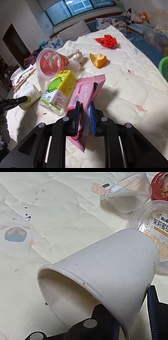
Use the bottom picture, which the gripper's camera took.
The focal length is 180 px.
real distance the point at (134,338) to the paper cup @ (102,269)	9.0 cm.
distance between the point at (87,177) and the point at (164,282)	17.9 cm.
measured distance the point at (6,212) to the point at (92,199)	11.0 cm.
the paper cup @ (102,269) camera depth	9.6 cm.
